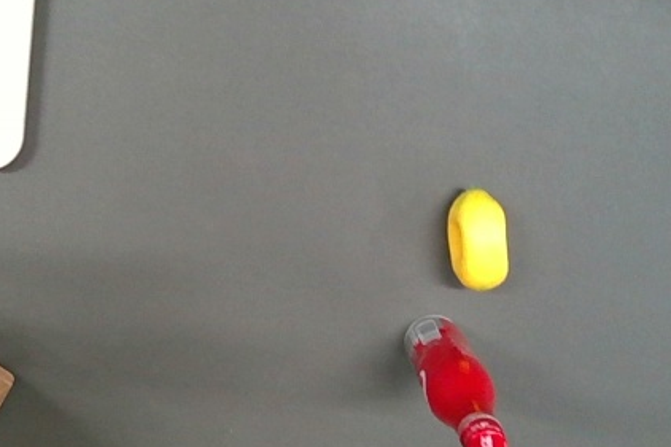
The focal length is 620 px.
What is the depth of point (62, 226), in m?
0.559
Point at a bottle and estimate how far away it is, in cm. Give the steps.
Position in the image: (458, 384)
Edges: (430, 403), (488, 374)
Size in pixels = √((488 - 430)² + (403 - 374)²) = 65 px
True size ≈ 5.0 cm
Distance from the camera = focal length · true size / size in pixels = 620 · 5.0 / 65 = 47.7 cm
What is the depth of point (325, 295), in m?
0.566
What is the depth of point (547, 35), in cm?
49.3
